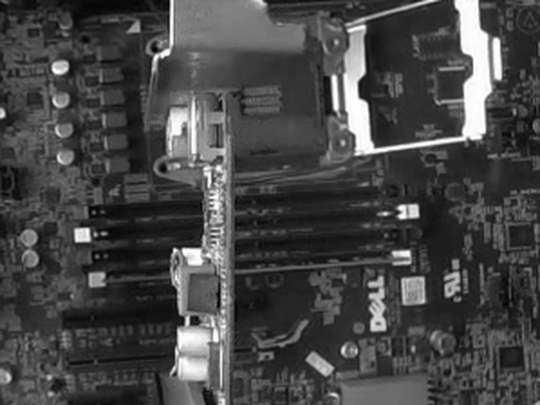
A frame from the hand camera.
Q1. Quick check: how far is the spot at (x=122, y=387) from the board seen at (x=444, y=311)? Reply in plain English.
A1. About 15.9 cm.

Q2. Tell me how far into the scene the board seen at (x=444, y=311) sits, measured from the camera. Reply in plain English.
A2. Around 35.5 cm.

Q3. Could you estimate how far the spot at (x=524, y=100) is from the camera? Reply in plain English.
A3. 36.7 cm or so.

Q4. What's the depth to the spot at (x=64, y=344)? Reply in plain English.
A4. Somewhere near 32.2 cm.

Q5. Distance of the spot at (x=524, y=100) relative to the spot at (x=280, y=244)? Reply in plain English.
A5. My estimate is 13.6 cm.

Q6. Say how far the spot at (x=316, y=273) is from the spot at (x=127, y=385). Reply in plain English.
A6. It comes to 10.5 cm.

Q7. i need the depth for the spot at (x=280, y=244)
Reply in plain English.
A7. Roughly 33.9 cm.

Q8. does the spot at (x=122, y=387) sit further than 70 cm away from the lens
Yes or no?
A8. no

